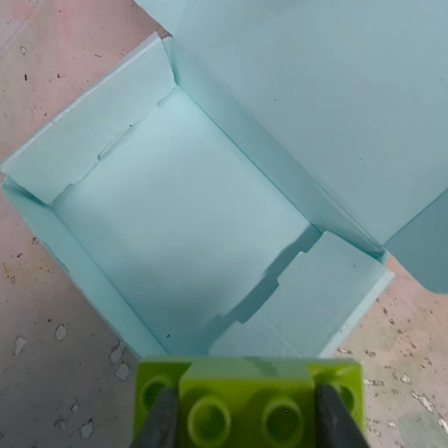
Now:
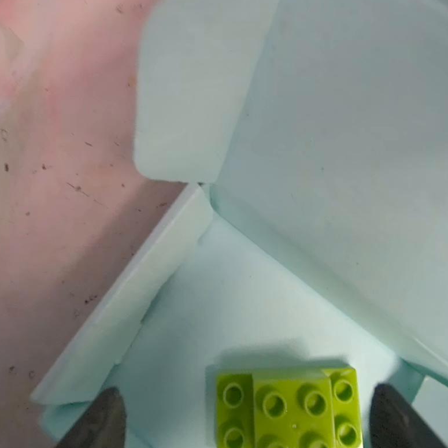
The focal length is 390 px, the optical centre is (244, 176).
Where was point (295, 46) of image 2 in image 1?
out of view
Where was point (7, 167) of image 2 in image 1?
[26, 77]
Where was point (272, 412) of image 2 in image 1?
moved
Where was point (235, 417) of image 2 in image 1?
moved
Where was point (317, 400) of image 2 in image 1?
moved
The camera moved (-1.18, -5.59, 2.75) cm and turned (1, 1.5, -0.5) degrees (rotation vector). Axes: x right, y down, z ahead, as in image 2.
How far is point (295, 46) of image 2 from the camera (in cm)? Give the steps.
In image 1: out of view, so can't triangulate
Estimated depth ≈ 10.3 cm
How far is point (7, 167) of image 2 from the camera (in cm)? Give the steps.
In image 1: (26, 77)
Lens distortion: small, but non-square pixels can throw off triangulation
Estimated depth ≈ 24.1 cm
